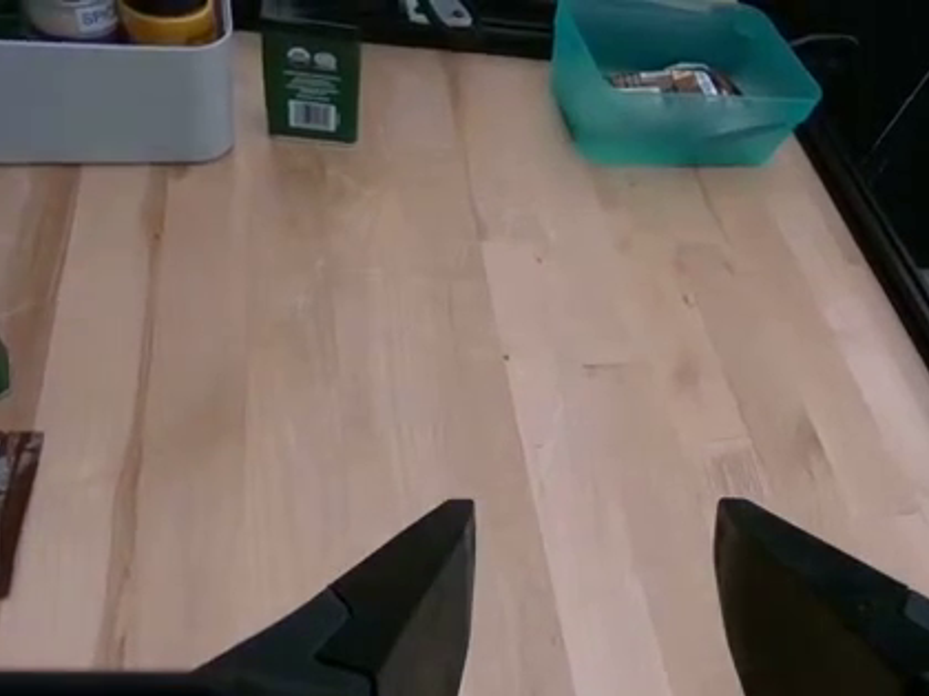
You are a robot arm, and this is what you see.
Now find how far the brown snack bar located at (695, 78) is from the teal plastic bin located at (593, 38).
Around 3.5 in
